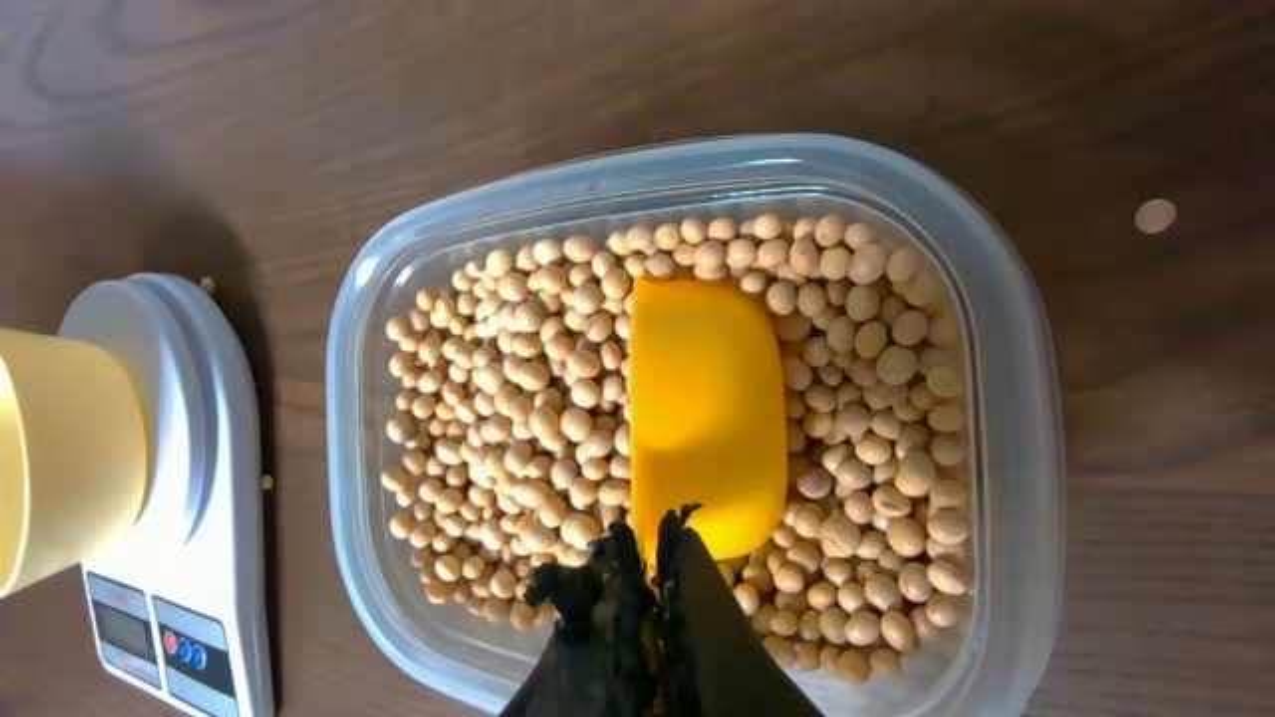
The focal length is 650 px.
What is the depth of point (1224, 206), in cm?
13.7
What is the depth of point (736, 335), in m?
0.131
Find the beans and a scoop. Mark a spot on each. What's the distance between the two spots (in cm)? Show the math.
Beans: at (497, 439), depth ≈ 16.5 cm
Scoop: at (702, 407), depth ≈ 12.8 cm
Gap across the image ≈ 5.0 cm
Depth gap = 16.5 − 12.8 = 3.7 cm
Straight-line distance = √(gap across the image² + depth gap²) = √(5.0² + 3.7²) = 6.2 cm
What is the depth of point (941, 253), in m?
0.102
